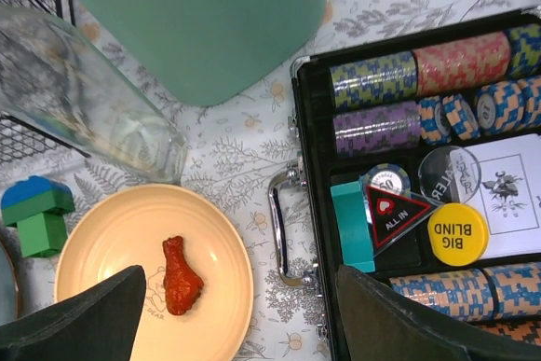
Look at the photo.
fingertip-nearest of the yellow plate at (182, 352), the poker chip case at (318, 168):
the poker chip case
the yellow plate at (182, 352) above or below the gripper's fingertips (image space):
below
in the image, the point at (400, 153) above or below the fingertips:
above
